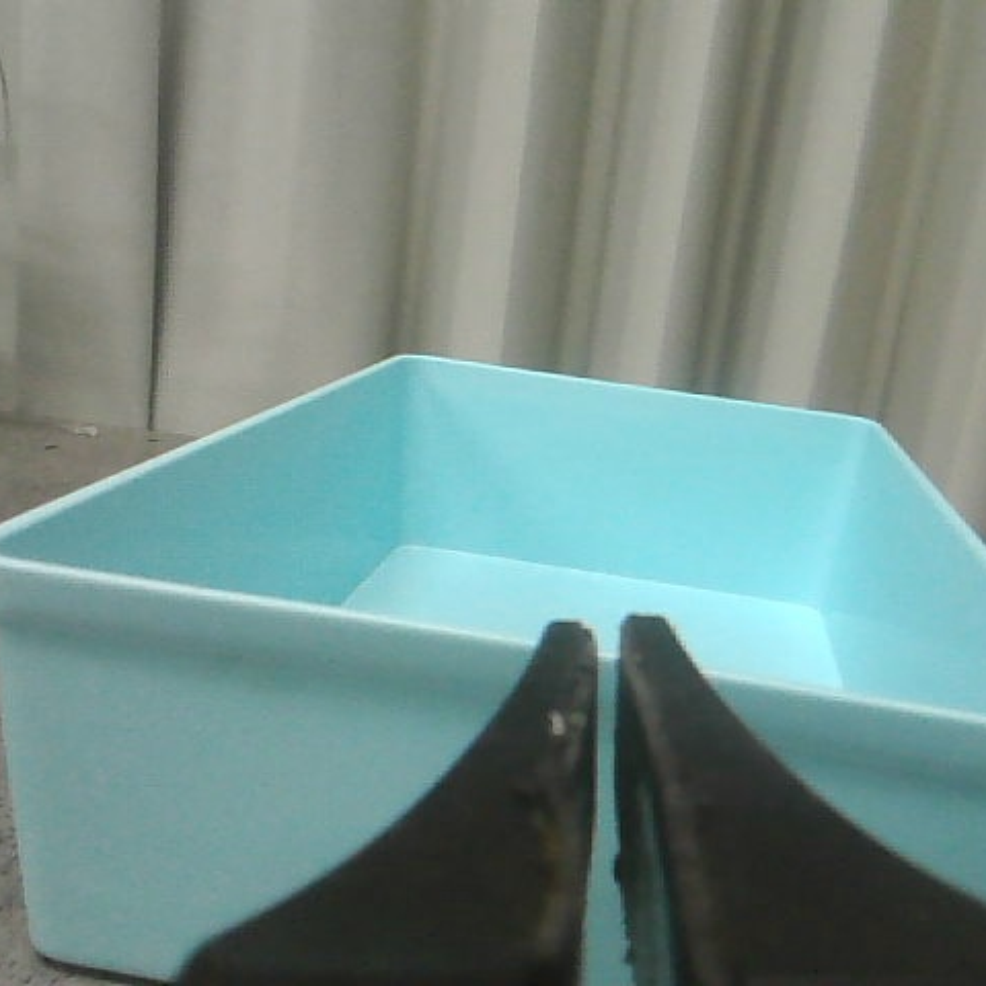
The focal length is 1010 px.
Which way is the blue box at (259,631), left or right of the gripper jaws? left
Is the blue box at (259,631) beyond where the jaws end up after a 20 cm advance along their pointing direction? no
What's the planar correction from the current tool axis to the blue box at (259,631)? 6.9 cm left; 3.5 cm down
